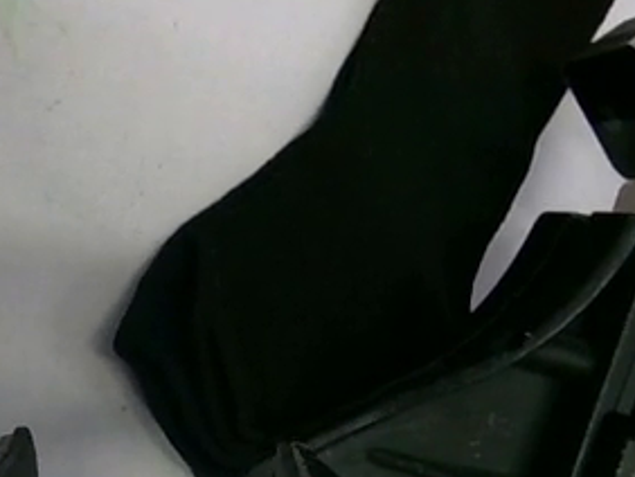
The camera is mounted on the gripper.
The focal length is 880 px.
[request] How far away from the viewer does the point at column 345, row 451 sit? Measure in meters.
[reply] 0.226 m
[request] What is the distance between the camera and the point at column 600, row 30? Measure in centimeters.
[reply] 35.2 cm
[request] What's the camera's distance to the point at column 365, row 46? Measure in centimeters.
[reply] 26.0 cm
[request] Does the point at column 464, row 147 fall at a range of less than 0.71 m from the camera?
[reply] yes
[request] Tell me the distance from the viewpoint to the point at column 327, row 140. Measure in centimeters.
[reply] 25.2 cm
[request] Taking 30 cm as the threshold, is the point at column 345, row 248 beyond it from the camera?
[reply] no
